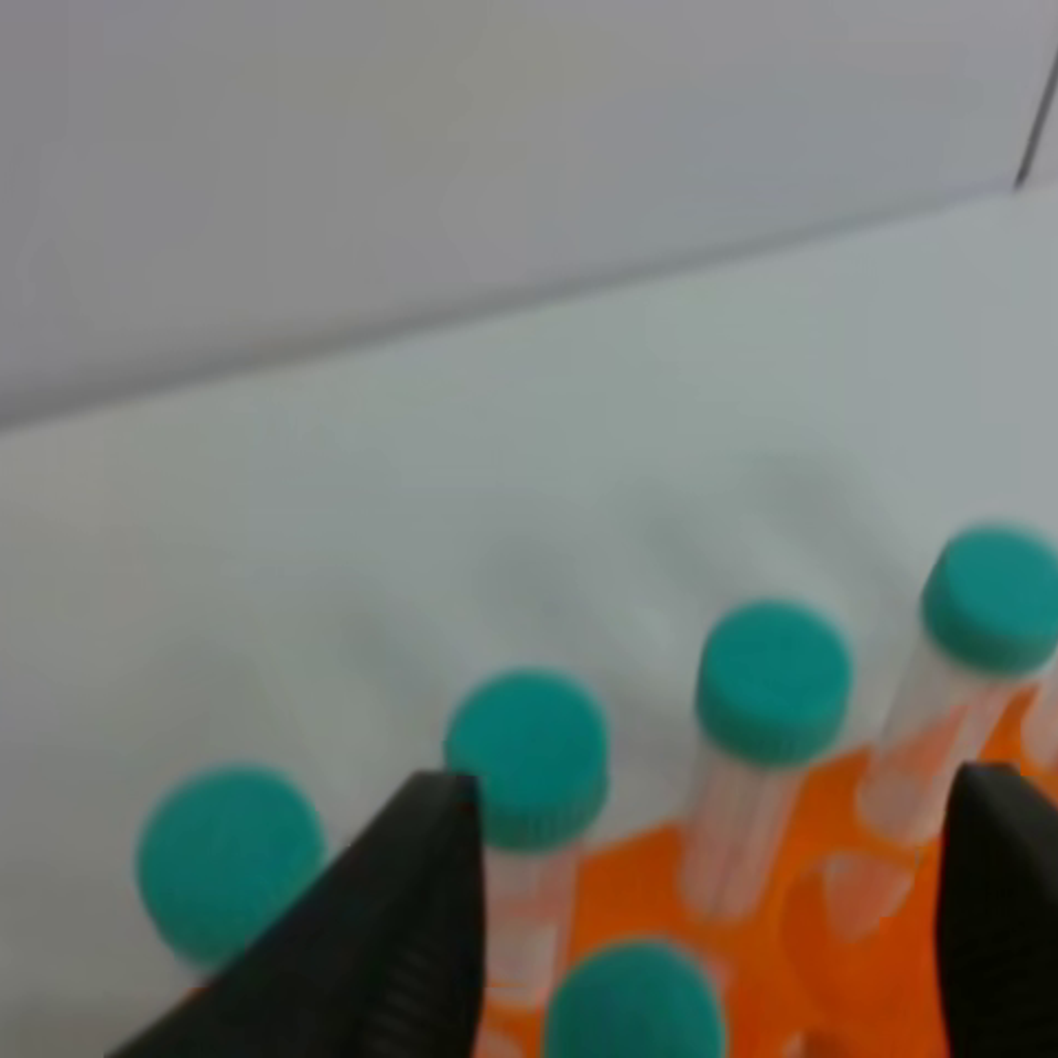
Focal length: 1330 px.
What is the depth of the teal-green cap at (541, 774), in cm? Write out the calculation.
Actual span ≈ 2.3 cm
Edges: (493, 678), (573, 837)
Apparent span = √((573 − 493)² + (837 − 678)²) = 178 px
Distance = focal length × actual span / apparent span = 1330 × 2.3 / 178 = 17.2 cm
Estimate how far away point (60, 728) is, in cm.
29.9
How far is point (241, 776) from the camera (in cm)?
16.2
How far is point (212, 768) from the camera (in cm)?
29.6
